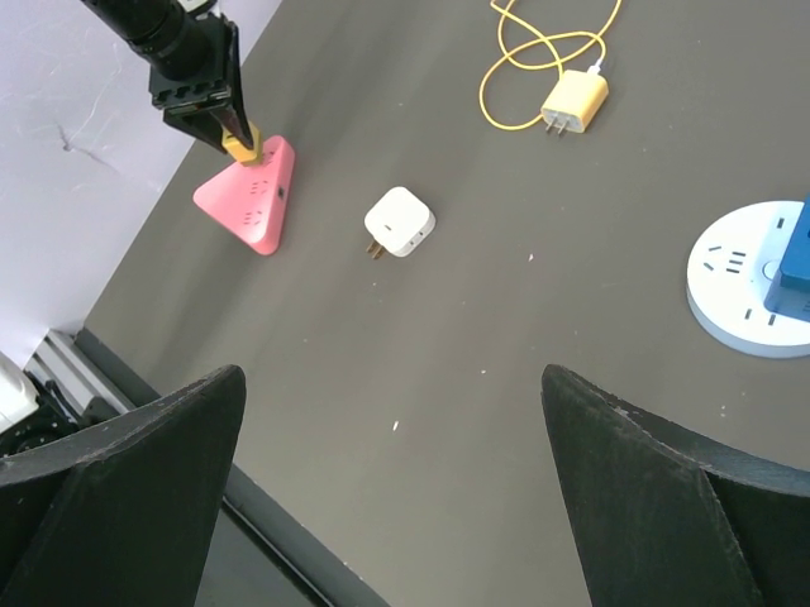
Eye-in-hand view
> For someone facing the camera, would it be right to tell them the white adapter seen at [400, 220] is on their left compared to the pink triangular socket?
yes
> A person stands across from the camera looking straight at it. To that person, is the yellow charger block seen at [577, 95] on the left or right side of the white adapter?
left
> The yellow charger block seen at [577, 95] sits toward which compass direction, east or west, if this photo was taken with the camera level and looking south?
west
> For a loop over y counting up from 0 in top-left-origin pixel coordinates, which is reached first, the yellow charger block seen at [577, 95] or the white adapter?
the yellow charger block
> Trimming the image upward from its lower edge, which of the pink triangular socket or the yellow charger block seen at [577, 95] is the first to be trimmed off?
the pink triangular socket
